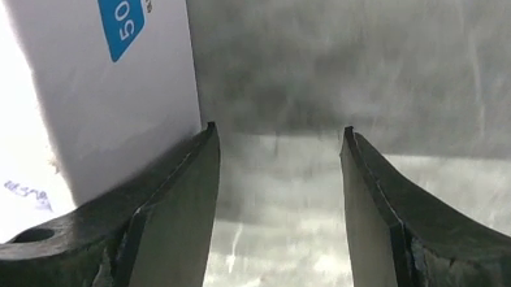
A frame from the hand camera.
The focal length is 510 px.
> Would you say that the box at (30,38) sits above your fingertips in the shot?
yes
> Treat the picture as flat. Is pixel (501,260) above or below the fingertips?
below
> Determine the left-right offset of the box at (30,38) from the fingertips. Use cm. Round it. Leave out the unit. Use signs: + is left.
4
